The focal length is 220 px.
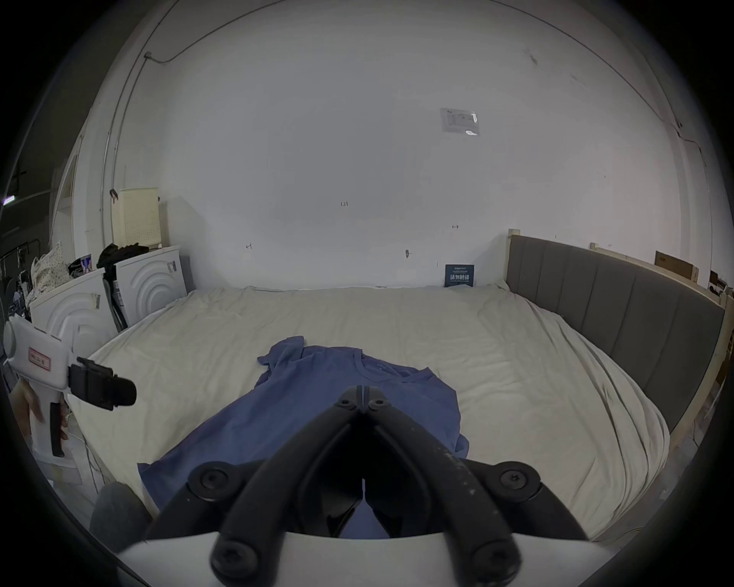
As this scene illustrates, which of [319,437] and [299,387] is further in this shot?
[299,387]

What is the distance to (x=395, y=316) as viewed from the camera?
0.790 meters

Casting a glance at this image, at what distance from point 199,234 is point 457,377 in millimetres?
1748

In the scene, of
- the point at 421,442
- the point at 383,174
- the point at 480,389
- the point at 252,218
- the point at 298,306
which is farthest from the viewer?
the point at 252,218

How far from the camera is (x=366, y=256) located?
1199 millimetres

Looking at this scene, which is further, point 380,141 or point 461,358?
point 380,141

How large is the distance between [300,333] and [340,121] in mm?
1128

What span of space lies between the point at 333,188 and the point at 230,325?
86.3 cm

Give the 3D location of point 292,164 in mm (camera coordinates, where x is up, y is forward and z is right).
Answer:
(748, 1058, -430)

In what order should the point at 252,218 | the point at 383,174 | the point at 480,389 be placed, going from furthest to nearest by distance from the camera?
the point at 252,218
the point at 383,174
the point at 480,389

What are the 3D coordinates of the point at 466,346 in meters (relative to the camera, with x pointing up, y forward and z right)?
(-0.148, 0.569, 0.284)

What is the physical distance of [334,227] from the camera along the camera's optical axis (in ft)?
3.817

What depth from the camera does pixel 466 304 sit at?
0.861 meters

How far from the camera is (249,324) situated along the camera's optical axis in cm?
74.1

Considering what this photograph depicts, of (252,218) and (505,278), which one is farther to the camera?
(252,218)

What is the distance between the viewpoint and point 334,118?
0.953 m

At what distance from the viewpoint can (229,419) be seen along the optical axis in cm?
33.5

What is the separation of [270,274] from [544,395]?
4.666ft

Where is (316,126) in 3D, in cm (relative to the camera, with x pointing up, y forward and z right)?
(95.4, 97.5, -28.9)

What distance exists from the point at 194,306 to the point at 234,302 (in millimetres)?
253

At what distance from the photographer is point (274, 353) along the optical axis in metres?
0.544

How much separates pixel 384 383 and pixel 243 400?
31.2 cm

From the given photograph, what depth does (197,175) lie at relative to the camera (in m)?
1.093
